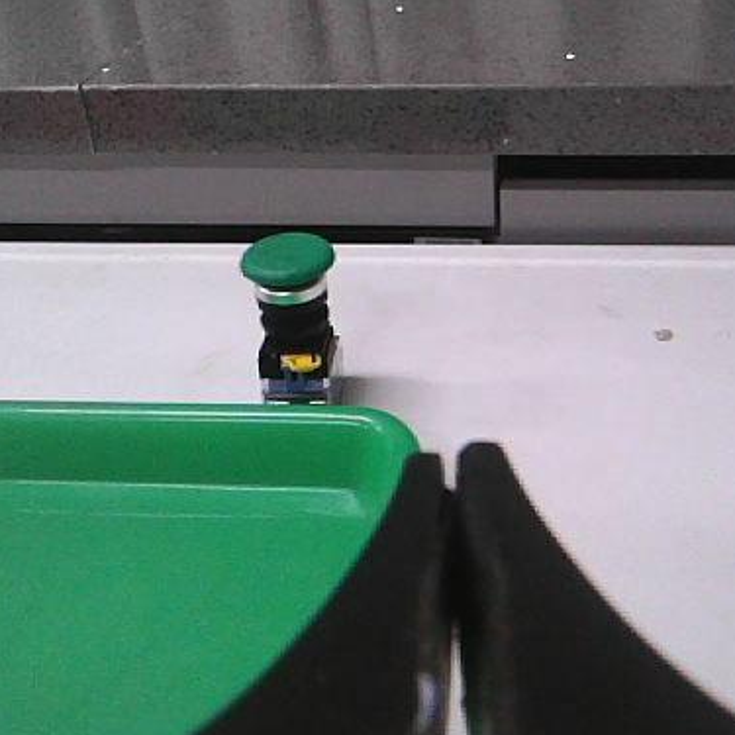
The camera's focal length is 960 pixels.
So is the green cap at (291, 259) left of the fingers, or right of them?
Left.
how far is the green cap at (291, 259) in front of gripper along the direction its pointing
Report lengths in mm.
267 mm.
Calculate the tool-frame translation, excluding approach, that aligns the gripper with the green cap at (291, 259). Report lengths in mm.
Left: 67 mm and down: 67 mm.
